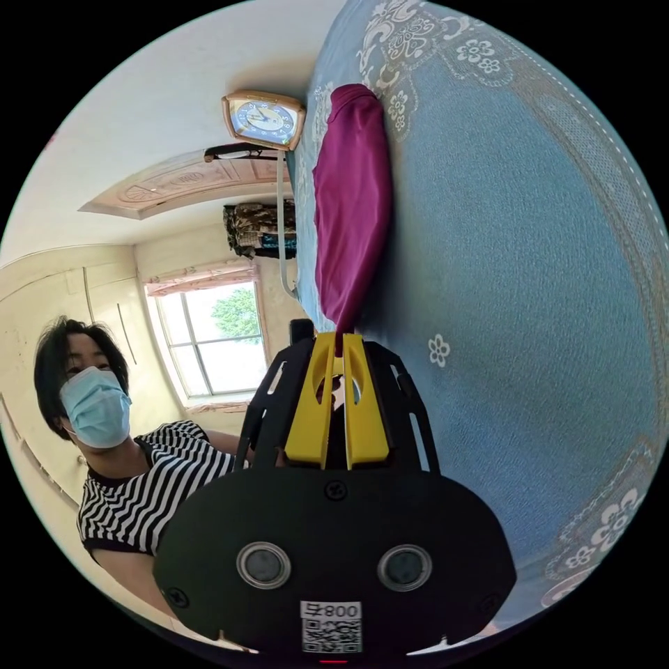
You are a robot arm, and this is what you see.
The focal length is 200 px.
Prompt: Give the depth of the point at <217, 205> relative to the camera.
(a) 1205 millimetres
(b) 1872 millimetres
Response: (b)

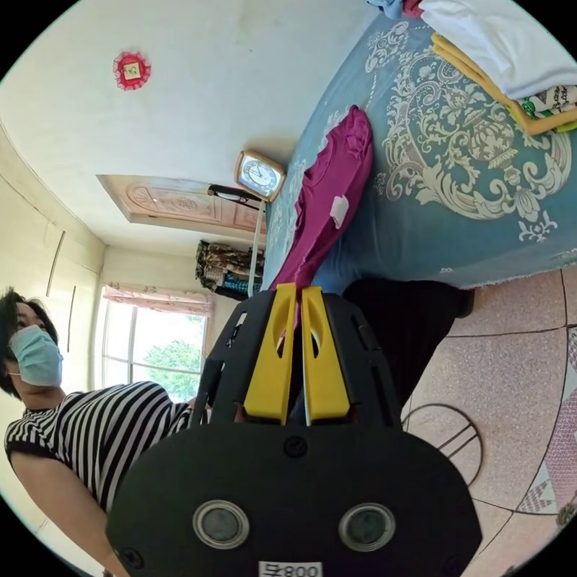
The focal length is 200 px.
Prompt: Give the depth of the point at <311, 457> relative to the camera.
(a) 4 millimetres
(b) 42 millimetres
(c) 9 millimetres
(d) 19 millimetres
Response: (b)

